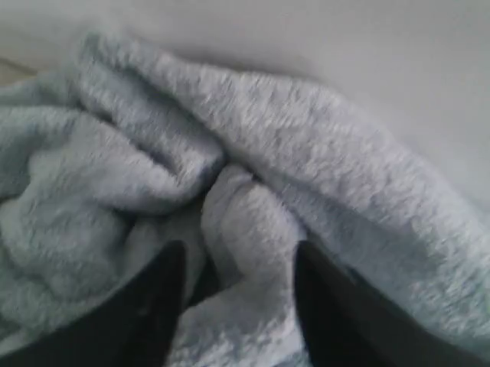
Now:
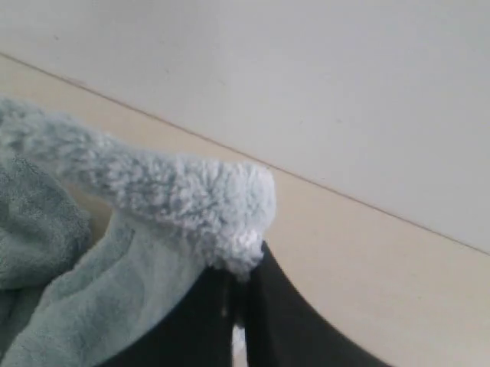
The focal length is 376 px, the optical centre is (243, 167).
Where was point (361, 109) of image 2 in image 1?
out of view
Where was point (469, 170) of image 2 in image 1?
out of view
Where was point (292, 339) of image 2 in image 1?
on the gripper
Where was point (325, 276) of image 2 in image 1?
out of view
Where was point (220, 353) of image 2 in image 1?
on the gripper
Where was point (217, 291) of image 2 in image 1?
on the gripper
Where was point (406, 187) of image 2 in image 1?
out of view
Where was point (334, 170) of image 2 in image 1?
out of view
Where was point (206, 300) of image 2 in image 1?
on the gripper
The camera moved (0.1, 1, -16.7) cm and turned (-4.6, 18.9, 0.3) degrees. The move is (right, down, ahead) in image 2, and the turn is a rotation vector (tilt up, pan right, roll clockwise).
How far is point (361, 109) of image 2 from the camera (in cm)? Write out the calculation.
In image 1: out of view, so can't triangulate
Estimated depth ≈ 32.0 cm
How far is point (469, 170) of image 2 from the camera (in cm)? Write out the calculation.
In image 1: out of view, so can't triangulate
Estimated depth ≈ 35.1 cm
